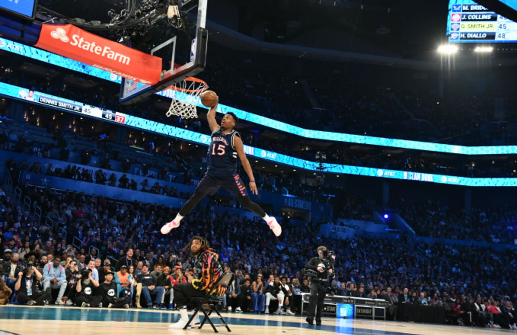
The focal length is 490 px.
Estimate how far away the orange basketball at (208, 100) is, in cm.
700.4
